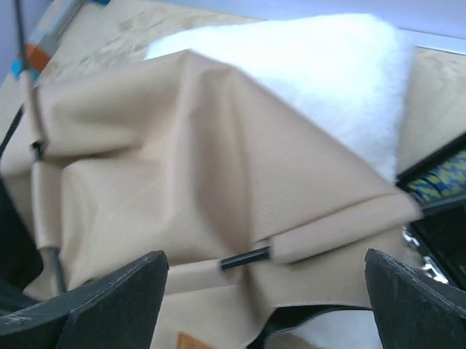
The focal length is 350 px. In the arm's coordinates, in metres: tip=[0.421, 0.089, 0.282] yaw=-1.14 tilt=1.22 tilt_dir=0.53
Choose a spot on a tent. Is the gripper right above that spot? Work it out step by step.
Tent: pixel (199, 150)
Spot straight below the gripper: (286, 273)
Gap right in the image ≈ -0.046 m
Gap up in the image ≈ 0.072 m
Image right, in the arm's axes = (cos(yaw), sin(yaw)) = (cos(-1.14), sin(-1.14)) = (0.418, -0.909)
Image up, in the arm's axes = (-sin(yaw), cos(yaw)) = (0.909, 0.418)
Move = gap right × image right + gap up × image up = -0.046 × (0.418, -0.909) + 0.072 × (0.909, 0.418) = (0.046, 0.072) m
Target = tip + move = (0.421, 0.089) + (0.046, 0.072) = (0.467, 0.161) m
Length of the move = √(0.046² + 0.072²) = 0.085 m
Lined up (within 0.02 m)? 0.085 ≥ 0.02, so no
